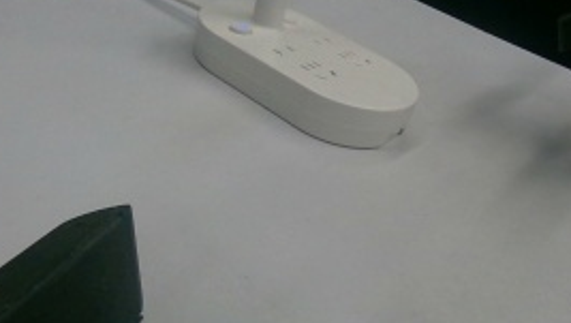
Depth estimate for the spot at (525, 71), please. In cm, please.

About 49.2 cm from the camera.

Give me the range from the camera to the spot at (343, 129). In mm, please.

Somewhere near 291 mm.

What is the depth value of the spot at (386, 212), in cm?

I'd say 25.8 cm.

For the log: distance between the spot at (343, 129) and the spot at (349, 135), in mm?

It's about 6 mm.

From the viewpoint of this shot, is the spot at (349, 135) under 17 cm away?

No

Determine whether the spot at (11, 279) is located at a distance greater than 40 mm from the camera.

Yes

